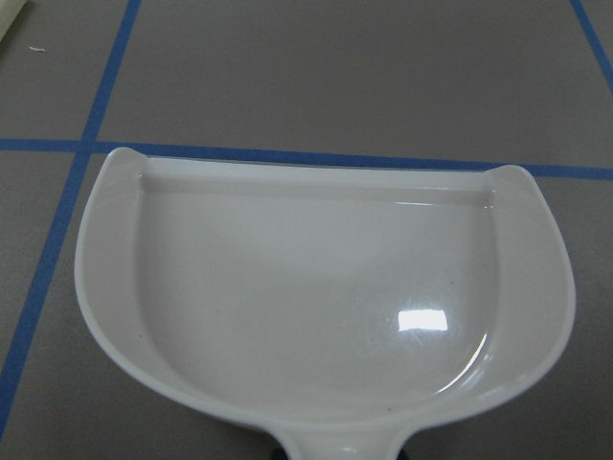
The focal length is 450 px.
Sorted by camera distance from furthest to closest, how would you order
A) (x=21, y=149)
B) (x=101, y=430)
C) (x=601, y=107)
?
(x=601, y=107)
(x=21, y=149)
(x=101, y=430)

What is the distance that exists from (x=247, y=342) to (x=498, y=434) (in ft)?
0.442

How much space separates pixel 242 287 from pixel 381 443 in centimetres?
12.2

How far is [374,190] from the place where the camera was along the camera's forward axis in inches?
10.57

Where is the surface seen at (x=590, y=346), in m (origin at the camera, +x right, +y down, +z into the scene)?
(0.159, 0.064, 0.249)

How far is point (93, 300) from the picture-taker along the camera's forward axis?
0.198 m

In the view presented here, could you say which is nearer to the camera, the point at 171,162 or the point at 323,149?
the point at 171,162

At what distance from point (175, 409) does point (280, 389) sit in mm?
53

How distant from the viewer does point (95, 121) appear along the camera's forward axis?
0.308 m

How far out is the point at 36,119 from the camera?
306 mm

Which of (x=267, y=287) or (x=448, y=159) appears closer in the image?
(x=267, y=287)

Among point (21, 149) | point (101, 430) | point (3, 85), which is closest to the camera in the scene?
point (101, 430)

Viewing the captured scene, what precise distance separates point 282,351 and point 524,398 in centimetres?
13.0

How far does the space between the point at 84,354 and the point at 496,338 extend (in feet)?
0.702

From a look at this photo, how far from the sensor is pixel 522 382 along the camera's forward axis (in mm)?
191

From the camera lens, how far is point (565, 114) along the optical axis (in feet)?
1.103

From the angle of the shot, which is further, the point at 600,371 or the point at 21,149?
the point at 21,149

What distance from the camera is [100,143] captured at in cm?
29.9

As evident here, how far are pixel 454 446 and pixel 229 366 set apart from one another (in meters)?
0.118

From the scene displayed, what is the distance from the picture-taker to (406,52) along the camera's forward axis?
0.360 m

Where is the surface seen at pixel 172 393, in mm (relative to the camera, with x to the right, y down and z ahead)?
(-49, 58, 162)

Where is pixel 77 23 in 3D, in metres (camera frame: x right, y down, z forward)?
(-0.184, -0.168, 0.356)

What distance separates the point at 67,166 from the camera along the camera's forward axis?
0.947 feet
